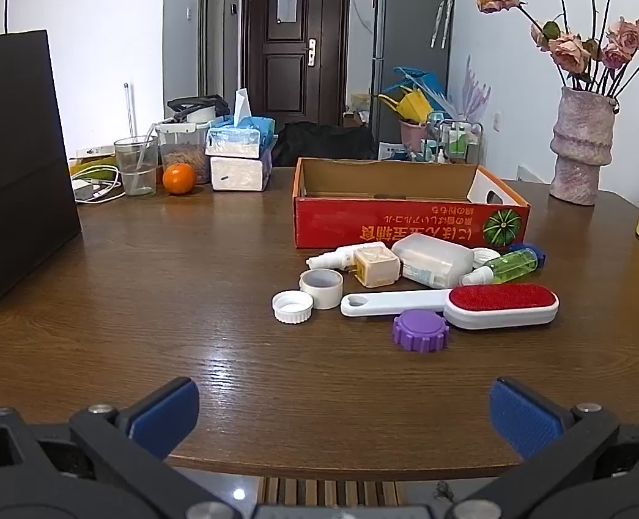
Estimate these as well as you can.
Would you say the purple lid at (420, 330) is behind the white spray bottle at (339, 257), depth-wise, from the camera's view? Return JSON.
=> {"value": false}
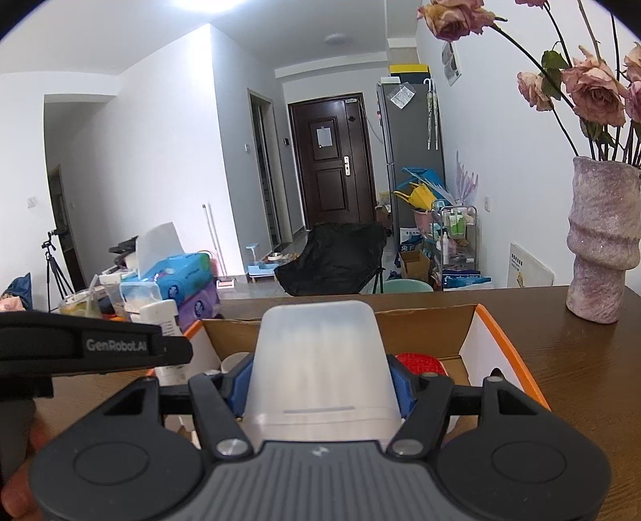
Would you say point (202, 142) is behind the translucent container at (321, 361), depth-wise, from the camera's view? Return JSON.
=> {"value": true}
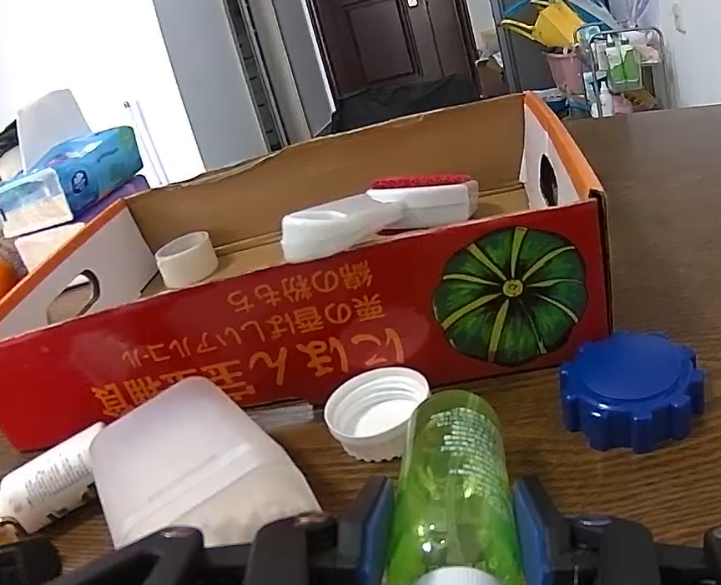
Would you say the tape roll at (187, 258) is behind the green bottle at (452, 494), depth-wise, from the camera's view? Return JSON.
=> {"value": true}
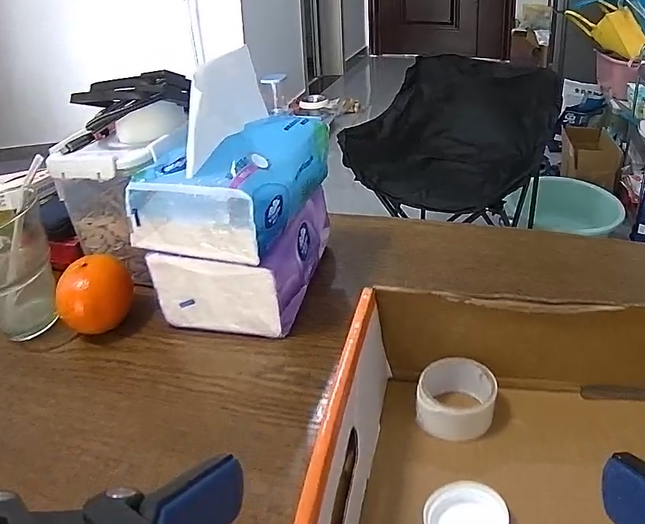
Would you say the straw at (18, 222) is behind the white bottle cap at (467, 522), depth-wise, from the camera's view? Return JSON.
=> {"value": true}
